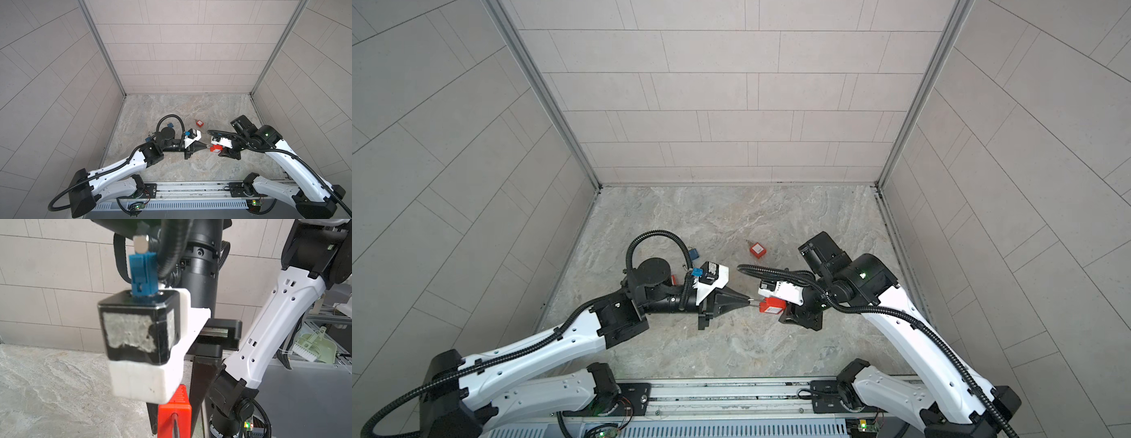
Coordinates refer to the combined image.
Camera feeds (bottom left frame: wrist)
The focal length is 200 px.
Operator: How far into the scene is the point at 70,232, counting from the camera, in centimetres? Roughly is fine.
Robot: 59 cm
Operator: What is the distance between the camera and the point at 251,284, in centimetres? Roughly is fine.
Robot: 65 cm
Operator: Please compare the point at 163,367 and the point at 8,273 and say which is nearer to the camera.
Robot: the point at 163,367
Operator: the depth at the point at 61,222, in centimetres? Roughly is fine.
Robot: 58 cm
Operator: Which is farther from the spot the photo was taken from, the point at 285,422 or the point at 246,383?
Robot: the point at 285,422
Operator: If I drew a straight line from the point at 251,284 to the point at 285,422, how long would it be, in centimetres? Roughly is fine.
Robot: 38 cm
